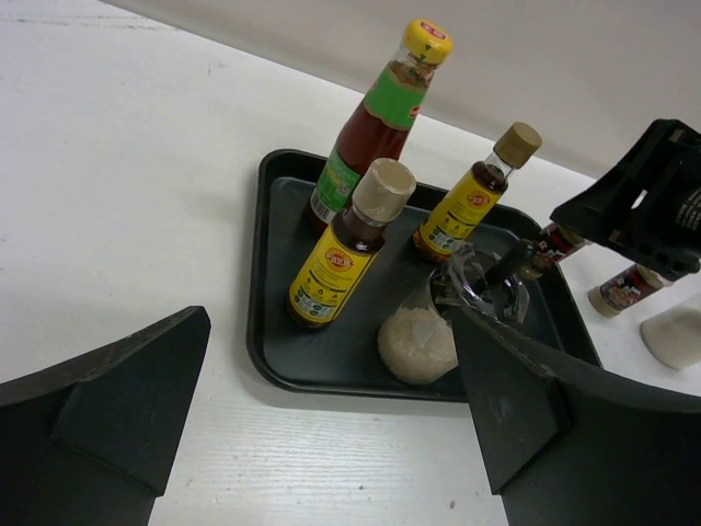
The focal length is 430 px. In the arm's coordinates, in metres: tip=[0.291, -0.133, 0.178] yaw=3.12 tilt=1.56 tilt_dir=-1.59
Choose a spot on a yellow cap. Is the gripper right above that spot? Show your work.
Yellow cap: at (424, 38)
Going straight down, the gripper lands at: (231, 448)
Error right in the picture ~ 0.048 m
Error up in the picture ~ 0.199 m
Picture right, in the arm's axes = (cos(yaw), sin(yaw)) = (cos(3.12), sin(3.12)) = (-1.000, 0.022)
Picture up, in the arm's axes = (-sin(yaw), cos(yaw)) = (-0.022, -1.000)
Move = error right * picture right + error up * picture up = 0.048 * (-1.000, 0.022) + 0.199 * (-0.022, -1.000) = (-0.052, -0.198) m
New position = tip + move = (0.291, -0.133) + (-0.052, -0.198) = (0.239, -0.331) m
Distance to move = sqrt((-0.052)**2 + (-0.198)**2) = 0.205 m
Lined up (within 0.02 m)? 0.205 >= 0.02, so no
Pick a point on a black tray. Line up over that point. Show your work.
Black tray: at (334, 358)
Going straight down, the gripper lands at: (231, 448)
Error right in the picture ~ 0.067 m
Error up in the picture ~ 0.073 m
Picture right, in the arm's axes = (cos(yaw), sin(yaw)) = (cos(3.12), sin(3.12)) = (-1.000, 0.022)
Picture up, in the arm's axes = (-sin(yaw), cos(yaw)) = (-0.022, -1.000)
Move = error right * picture right + error up * picture up = 0.067 * (-1.000, 0.022) + 0.073 * (-0.022, -1.000) = (-0.069, -0.072) m
New position = tip + move = (0.291, -0.133) + (-0.069, -0.072) = (0.222, -0.205) m
Distance to move = sqrt((-0.069)**2 + (-0.072)**2) = 0.100 m
Lined up before moving (within 0.02 m)? 0.100 >= 0.02, so no
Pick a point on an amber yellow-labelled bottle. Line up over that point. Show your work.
Amber yellow-labelled bottle: at (466, 205)
Going straight down, the gripper lands at: (231, 448)
Error right in the picture ~ 0.156 m
Error up in the picture ~ 0.200 m
Picture right, in the arm's axes = (cos(yaw), sin(yaw)) = (cos(3.12), sin(3.12)) = (-1.000, 0.022)
Picture up, in the arm's axes = (-sin(yaw), cos(yaw)) = (-0.022, -1.000)
Move = error right * picture right + error up * picture up = 0.156 * (-1.000, 0.022) + 0.200 * (-0.022, -1.000) = (-0.160, -0.197) m
New position = tip + move = (0.291, -0.133) + (-0.160, -0.197) = (0.131, -0.330) m
Distance to move = sqrt((-0.160)**2 + (-0.197)**2) = 0.254 m
Lined up before moving (within 0.02 m)? 0.254 >= 0.02, so no
